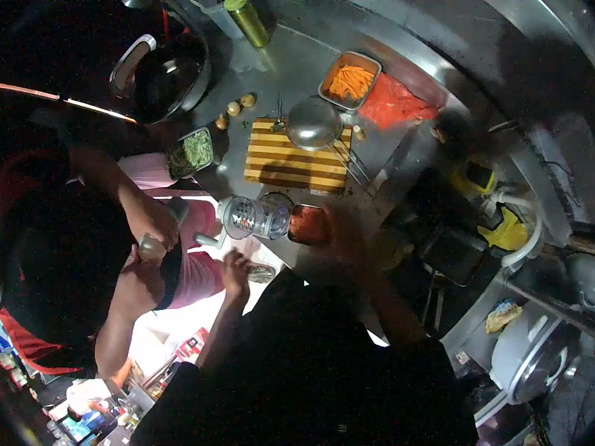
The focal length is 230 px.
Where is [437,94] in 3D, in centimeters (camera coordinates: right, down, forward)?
(38.2, -35.4, 47.1)

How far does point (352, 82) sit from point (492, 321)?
3.313 feet

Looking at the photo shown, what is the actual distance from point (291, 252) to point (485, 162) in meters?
0.653

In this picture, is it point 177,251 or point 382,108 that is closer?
point 382,108

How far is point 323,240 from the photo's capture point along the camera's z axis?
589 millimetres

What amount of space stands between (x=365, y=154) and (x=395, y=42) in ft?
1.132

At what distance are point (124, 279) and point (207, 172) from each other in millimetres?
450

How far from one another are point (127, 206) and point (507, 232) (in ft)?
3.842

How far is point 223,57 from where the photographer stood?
668mm

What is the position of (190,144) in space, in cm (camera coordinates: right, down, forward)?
(-34.5, -24.8, 64.4)

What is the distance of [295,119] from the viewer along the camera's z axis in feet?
1.936

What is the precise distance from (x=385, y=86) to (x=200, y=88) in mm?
621

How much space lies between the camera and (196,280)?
85.1 centimetres

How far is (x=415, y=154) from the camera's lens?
0.595m

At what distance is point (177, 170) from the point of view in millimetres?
648

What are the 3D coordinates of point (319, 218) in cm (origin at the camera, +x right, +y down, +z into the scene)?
(5.6, -1.1, 58.7)

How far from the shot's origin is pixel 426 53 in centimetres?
38.2

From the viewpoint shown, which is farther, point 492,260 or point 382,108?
point 492,260

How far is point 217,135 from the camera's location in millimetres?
693

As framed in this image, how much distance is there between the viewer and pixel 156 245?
0.479m
